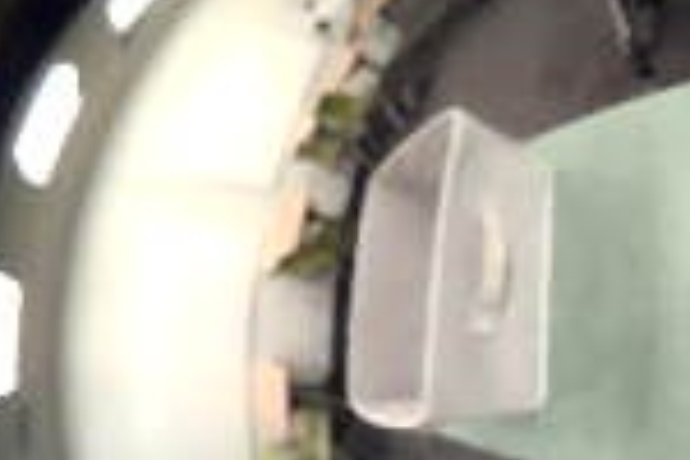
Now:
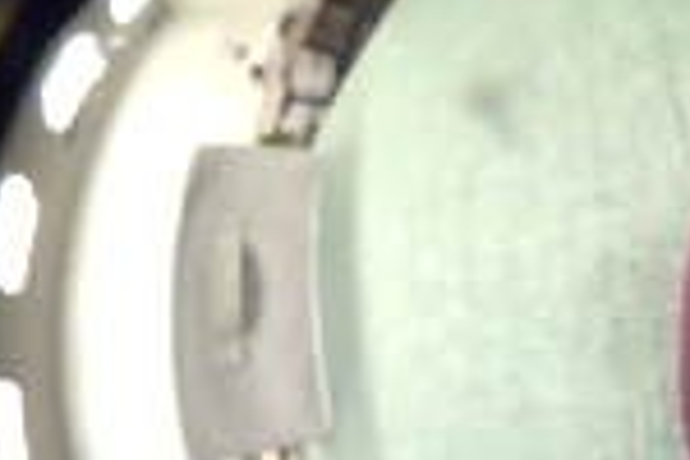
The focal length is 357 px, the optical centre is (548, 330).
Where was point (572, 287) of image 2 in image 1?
out of view
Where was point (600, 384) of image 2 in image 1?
out of view
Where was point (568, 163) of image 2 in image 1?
out of view
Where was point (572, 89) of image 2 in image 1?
out of view
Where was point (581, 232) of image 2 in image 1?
out of view
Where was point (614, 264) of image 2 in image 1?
out of view
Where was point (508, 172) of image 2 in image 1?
out of view
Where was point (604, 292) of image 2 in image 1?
out of view
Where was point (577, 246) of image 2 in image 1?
out of view
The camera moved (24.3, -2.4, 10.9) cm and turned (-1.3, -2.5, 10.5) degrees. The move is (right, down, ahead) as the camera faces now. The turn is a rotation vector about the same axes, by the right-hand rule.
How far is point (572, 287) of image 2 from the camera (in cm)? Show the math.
In image 1: out of view, so can't triangulate
Depth: about 10.7 cm
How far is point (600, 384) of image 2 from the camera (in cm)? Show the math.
In image 1: out of view, so can't triangulate
Depth: about 10.2 cm
